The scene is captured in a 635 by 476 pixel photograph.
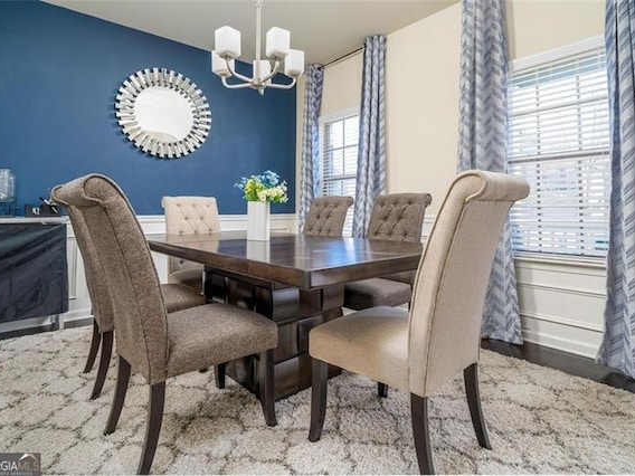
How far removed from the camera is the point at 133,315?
1219 mm

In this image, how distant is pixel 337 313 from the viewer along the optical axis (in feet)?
6.62

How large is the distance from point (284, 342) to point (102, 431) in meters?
0.81

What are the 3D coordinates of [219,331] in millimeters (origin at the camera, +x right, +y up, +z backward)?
(-363, -348, -1371)

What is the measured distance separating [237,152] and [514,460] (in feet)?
12.7

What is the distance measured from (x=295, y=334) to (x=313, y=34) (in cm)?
311

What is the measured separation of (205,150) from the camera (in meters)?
4.03

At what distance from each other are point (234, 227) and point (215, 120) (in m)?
1.21

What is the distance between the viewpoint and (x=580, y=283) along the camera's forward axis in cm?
237

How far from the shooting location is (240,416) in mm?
1634

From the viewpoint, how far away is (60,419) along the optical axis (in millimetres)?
1628

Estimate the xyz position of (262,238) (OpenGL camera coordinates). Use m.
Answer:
(-0.34, 0.00, -2.29)

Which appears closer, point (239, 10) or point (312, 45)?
point (239, 10)

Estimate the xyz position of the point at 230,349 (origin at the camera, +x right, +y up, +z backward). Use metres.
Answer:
(-0.32, -0.41, -1.37)

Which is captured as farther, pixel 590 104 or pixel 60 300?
pixel 60 300

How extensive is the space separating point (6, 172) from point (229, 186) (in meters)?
1.94

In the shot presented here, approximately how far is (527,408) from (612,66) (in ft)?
6.55

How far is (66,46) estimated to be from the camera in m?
3.24

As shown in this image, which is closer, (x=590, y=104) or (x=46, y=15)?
(x=590, y=104)

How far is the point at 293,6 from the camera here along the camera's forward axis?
3.15m

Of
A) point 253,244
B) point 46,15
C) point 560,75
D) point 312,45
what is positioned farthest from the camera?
point 312,45

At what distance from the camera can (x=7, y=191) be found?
2.89m

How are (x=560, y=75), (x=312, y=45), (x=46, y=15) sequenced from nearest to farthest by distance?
(x=560, y=75), (x=46, y=15), (x=312, y=45)
